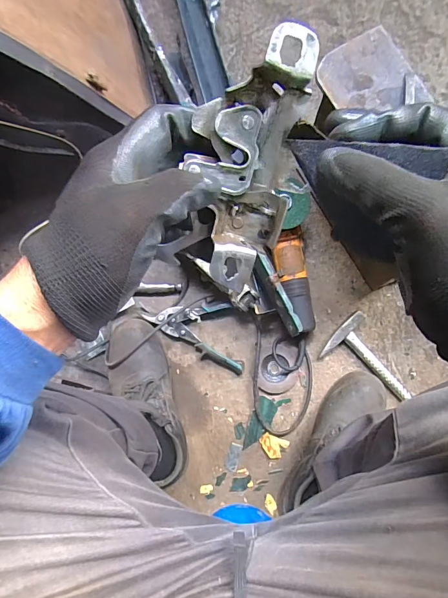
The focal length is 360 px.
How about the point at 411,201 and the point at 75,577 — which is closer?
the point at 411,201

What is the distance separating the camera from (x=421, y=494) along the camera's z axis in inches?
11.91

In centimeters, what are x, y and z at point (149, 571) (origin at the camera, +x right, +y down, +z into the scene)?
(-6.5, 23.8, 31.6)

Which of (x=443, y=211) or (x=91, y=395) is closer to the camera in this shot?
(x=443, y=211)

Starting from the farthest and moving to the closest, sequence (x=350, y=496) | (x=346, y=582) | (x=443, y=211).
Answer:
(x=350, y=496) > (x=346, y=582) > (x=443, y=211)

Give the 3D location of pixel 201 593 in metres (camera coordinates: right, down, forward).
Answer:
(-0.018, 0.235, 0.288)

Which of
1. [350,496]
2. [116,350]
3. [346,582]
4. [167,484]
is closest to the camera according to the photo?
[346,582]

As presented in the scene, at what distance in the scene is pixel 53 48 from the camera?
1.727 ft

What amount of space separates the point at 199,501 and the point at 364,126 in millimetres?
695

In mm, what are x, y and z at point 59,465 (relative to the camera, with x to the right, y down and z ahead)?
(-143, 145, 315)

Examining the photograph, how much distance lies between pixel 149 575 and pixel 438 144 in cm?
39.0

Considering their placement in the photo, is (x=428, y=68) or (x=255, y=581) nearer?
(x=255, y=581)

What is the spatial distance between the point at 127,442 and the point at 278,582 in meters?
0.245

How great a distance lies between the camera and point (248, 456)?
70.0cm

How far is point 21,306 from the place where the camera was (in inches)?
7.57

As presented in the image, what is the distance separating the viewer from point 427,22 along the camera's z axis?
2.559 feet

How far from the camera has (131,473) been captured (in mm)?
389

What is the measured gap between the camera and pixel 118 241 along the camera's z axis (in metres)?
0.186

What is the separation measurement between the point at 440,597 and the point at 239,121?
0.363m

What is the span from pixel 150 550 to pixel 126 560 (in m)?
0.023

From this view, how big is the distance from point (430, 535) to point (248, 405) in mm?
435

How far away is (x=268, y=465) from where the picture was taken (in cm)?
69.3

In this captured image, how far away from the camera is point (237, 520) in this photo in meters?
0.644
